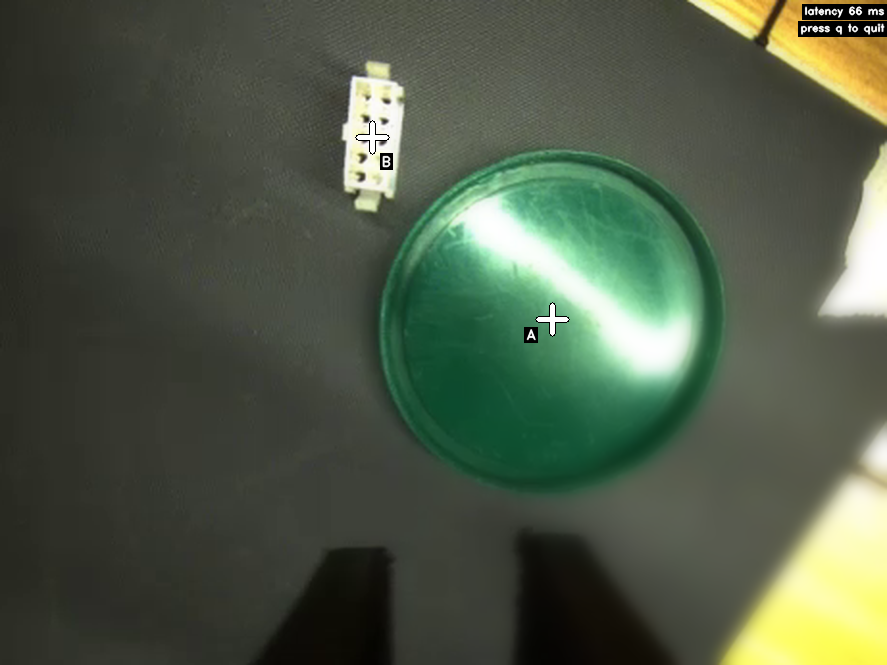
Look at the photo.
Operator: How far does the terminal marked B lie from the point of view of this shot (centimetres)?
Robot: Roughly 24.7 cm.
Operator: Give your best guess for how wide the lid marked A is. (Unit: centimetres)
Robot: Roughly 7.6 cm.
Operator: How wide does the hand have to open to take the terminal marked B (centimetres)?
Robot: I'd put it at 1.2 cm.
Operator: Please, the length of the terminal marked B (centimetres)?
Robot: 3.0 cm.
